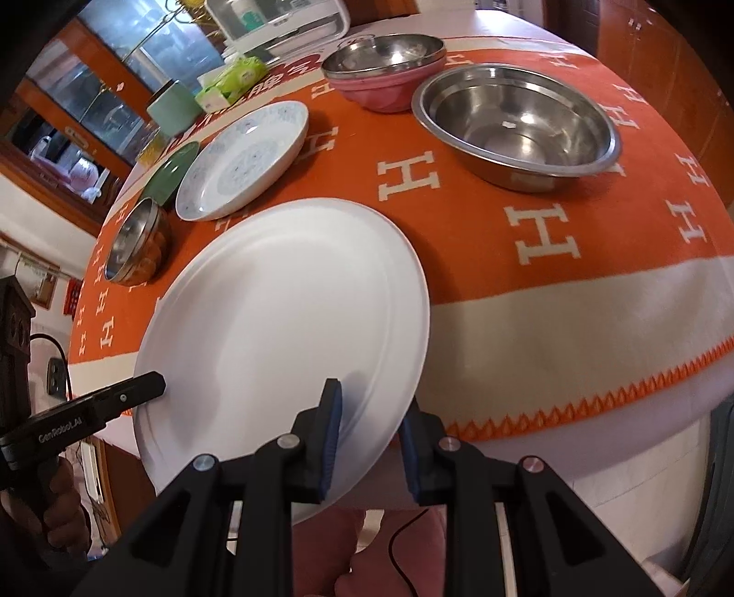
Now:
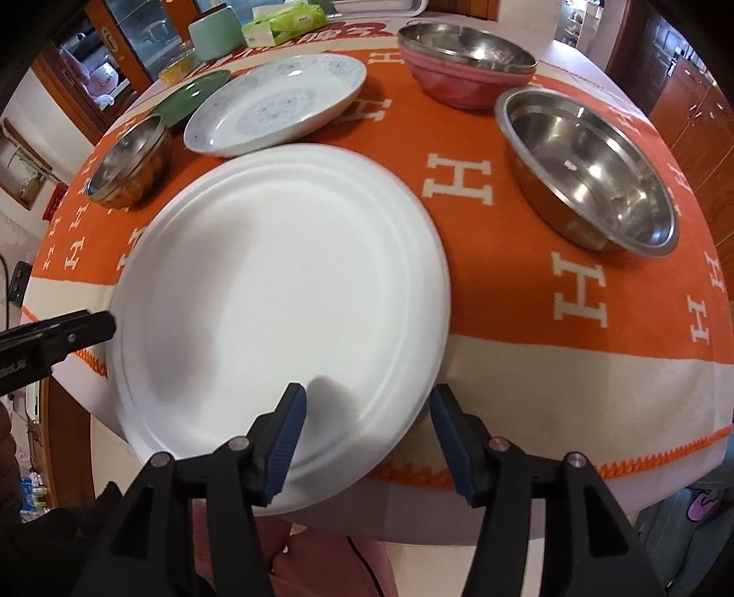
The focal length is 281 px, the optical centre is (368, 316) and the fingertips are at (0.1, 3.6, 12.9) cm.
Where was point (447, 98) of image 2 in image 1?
[381, 108]
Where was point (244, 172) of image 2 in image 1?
[237, 232]
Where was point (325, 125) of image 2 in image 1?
[288, 167]
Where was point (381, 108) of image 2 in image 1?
[331, 137]
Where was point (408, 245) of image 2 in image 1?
[380, 252]
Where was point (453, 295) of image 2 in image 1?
[424, 273]
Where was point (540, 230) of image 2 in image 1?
[489, 193]
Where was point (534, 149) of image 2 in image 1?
[465, 124]
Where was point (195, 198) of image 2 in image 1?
[205, 262]
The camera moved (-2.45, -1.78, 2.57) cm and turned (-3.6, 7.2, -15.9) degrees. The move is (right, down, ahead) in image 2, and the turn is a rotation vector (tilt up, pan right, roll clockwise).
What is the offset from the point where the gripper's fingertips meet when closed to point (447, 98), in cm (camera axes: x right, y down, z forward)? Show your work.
In image 1: (381, 108)
Lens distortion: too large to triangulate
Depth ≈ 17.7 cm
Right of the camera ≈ 6.7 cm
Down from the camera ≈ -18.4 cm
Offset = (right, down, depth) - fingertips = (6.7, -18.4, 17.7) - (0.1, 3.6, 12.9) = (6.6, -22.0, 4.8) cm
Would the fingertips close on that exact spot? no
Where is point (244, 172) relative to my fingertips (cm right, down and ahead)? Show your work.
In image 1: (237, 232)
Lens distortion: too large to triangulate
Depth ≈ 16.6 cm
Right of the camera ≈ -8.8 cm
Down from the camera ≈ -10.2 cm
Offset = (right, down, depth) - fingertips = (-8.8, -10.2, 16.6) - (0.1, 3.6, 12.9) = (-8.9, -13.8, 3.7) cm
Would the fingertips close on that exact spot? no
